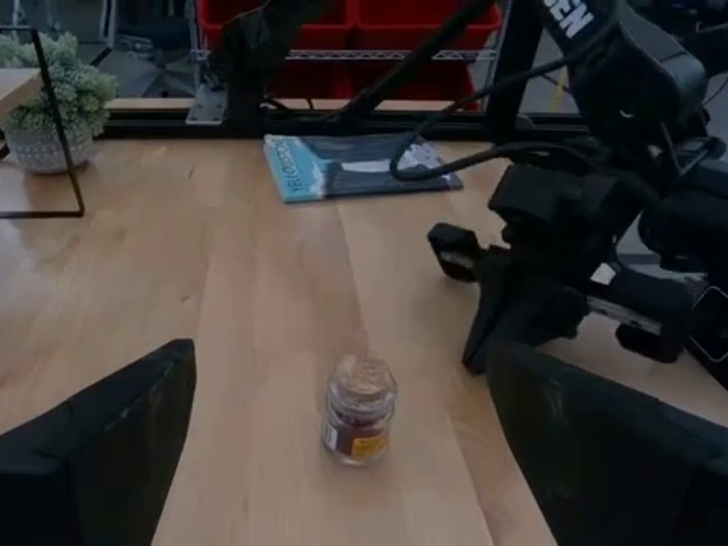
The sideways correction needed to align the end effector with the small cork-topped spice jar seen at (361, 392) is 2.2 cm right.
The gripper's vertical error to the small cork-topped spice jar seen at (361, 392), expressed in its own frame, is 8.7 cm down.
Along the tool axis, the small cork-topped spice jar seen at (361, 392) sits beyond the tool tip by 12.3 cm.
